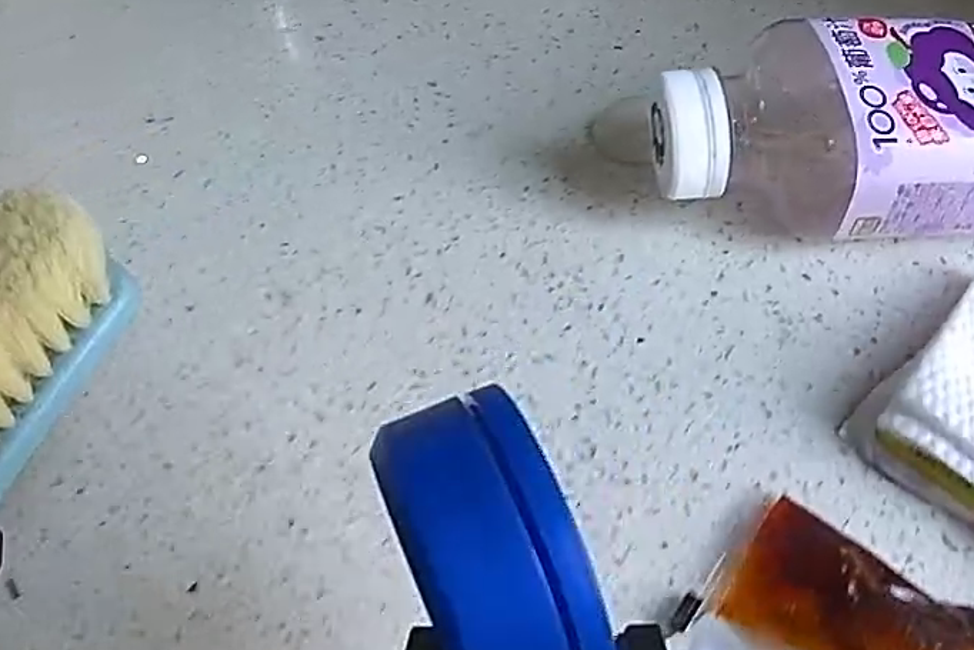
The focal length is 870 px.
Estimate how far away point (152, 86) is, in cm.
32.7
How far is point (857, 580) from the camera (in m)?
0.20
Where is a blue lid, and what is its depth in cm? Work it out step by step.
Position in the image: (493, 547)
Endpoints: (415, 585), (576, 524)
Apparent size = sqrt((576 - 415)**2 + (585 - 524)**2) = 172 px
Physical size ~ 2.1 cm
Depth = focal length * physical size / apparent size = 870 * 2.1 / 172 = 10.6 cm
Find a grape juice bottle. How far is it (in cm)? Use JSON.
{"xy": [887, 125], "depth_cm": 21.8}
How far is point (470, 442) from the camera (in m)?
0.11
